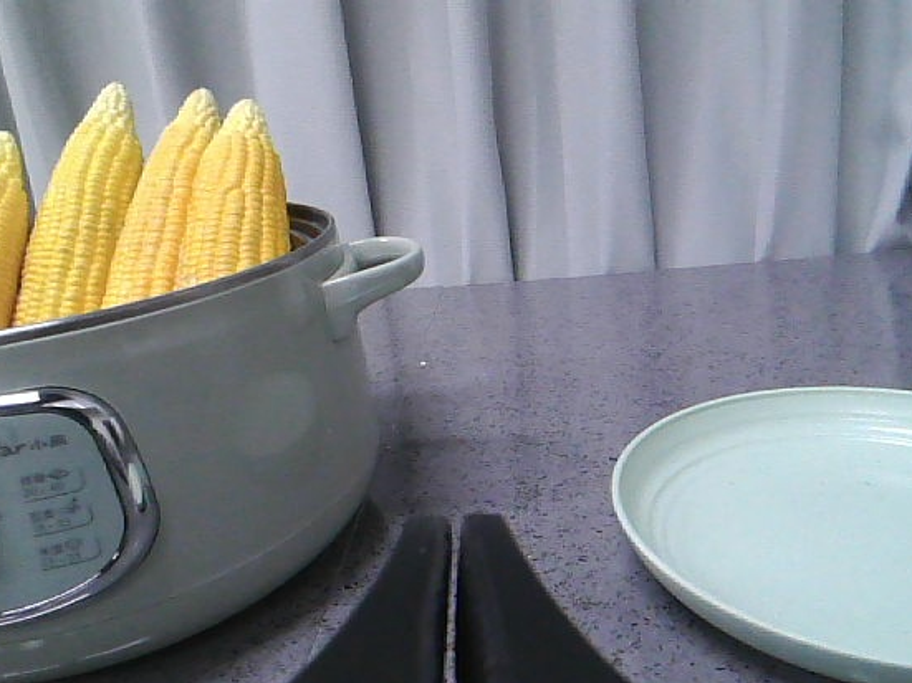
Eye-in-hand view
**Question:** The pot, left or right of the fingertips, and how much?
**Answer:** Roughly 0.071 m to the left.

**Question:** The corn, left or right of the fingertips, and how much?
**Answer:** Roughly 0.175 m to the left.

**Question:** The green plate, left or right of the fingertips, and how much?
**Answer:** Roughly 0.147 m to the right.

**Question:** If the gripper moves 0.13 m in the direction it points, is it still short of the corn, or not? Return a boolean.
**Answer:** true

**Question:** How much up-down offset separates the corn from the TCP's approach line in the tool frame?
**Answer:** 0.003 m up in the wrist view.

